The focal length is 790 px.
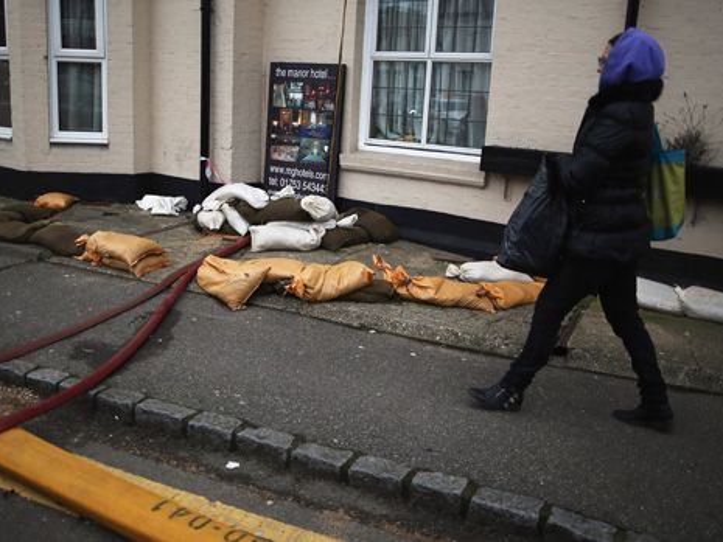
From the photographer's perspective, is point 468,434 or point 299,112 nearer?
point 468,434

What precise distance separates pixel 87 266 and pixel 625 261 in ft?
16.1

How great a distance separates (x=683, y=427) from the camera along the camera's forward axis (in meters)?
4.66

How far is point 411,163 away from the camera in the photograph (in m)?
8.44

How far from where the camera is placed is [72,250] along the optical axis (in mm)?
7447

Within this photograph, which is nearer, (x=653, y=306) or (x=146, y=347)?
(x=146, y=347)

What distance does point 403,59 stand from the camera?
8.61 metres

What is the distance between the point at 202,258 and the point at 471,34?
3.59 m

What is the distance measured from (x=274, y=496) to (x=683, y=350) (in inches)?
131

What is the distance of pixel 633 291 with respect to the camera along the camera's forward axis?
449cm

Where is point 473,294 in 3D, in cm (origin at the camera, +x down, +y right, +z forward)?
(19, 90, 645)

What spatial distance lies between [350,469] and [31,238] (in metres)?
5.17

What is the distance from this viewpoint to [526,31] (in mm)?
7490

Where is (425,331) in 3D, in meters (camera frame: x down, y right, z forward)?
(0.45, 0.47, 5.91)

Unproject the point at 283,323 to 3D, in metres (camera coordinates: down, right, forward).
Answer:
(0.41, -0.60, 6.04)

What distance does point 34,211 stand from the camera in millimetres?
8656

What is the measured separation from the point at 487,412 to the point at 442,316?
1598 mm

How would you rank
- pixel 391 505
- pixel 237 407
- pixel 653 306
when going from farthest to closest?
pixel 653 306, pixel 237 407, pixel 391 505

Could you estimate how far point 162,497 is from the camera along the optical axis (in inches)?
140

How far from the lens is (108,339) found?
5534 millimetres

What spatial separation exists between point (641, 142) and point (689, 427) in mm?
1712

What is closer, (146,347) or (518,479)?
(518,479)

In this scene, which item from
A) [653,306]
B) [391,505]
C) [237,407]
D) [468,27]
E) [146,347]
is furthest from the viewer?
[468,27]
